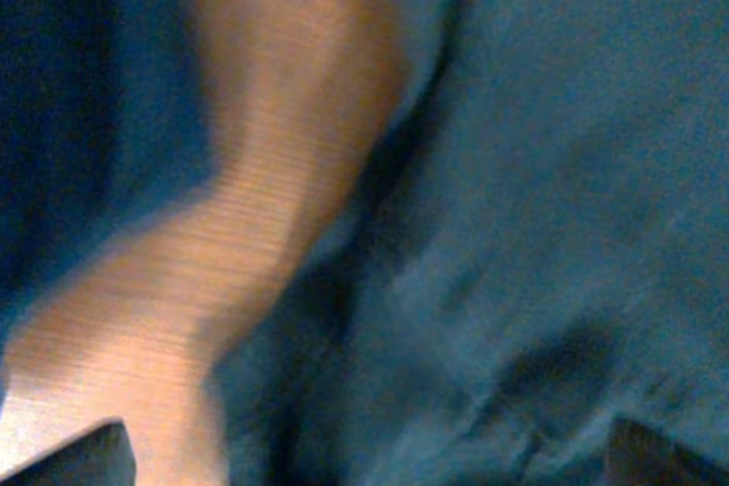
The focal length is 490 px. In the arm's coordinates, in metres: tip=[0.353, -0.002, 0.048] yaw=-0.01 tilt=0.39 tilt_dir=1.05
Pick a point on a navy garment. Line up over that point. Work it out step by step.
Navy garment: pixel (579, 265)
Spot straight below the gripper: (333, 355)
Offset right in the image ≈ 0.086 m
Offset up in the image ≈ 0.027 m
Image right, in the arm's axes = (cos(yaw), sin(yaw)) = (cos(-0.01), sin(-0.01)) = (1.000, -0.010)
Image up, in the arm's axes = (-sin(yaw), cos(yaw)) = (0.010, 1.000)
Move = offset right × image right + offset up × image up = 0.086 × (1.000, -0.010) + 0.027 × (0.010, 1.000) = (0.086, 0.026) m
Target = tip + move = (0.353, -0.002) + (0.086, 0.026) = (0.439, 0.024) m
Length of the move = √(0.086² + 0.026²) = 0.090 m
Lined up before moving (within 0.02 m)? 0.090 ≥ 0.02, so no
